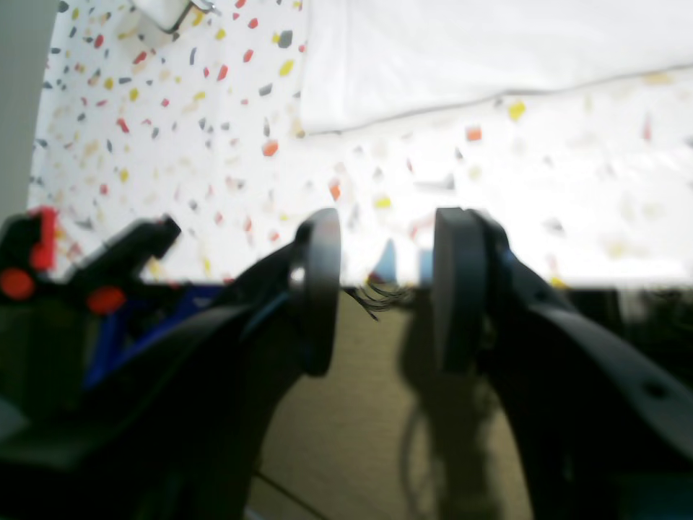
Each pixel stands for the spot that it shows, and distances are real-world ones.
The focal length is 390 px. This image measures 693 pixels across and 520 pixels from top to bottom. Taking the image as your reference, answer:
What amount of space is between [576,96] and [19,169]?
19.52 inches

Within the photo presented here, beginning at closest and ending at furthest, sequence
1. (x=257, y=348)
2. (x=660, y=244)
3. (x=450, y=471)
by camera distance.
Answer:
(x=257, y=348) → (x=660, y=244) → (x=450, y=471)

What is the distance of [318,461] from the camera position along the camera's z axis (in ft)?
3.478

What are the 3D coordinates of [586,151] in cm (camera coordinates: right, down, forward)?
(12.3, -5.6, 18.8)

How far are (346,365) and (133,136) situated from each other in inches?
32.23

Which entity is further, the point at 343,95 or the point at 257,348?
the point at 343,95

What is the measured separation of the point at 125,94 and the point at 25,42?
0.626ft

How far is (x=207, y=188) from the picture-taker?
1.013ft

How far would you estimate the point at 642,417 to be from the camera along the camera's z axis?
47mm

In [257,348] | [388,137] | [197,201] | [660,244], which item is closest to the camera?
[257,348]

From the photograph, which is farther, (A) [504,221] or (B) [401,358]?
(B) [401,358]

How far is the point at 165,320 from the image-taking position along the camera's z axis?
36.8 centimetres

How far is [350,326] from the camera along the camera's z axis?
1.064 m

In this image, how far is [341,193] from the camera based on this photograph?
0.830 ft

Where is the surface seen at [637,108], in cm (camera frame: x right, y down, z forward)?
(14.5, -7.6, 17.9)

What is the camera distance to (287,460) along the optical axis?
1110mm

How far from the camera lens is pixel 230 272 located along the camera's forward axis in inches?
11.32

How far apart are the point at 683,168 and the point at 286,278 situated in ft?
0.634

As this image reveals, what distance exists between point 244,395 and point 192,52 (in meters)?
0.339

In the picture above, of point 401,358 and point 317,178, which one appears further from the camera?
point 401,358

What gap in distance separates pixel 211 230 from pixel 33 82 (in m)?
0.302

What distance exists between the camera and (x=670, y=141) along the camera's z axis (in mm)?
170

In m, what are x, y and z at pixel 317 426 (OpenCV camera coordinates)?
(-0.073, 0.451, 1.074)
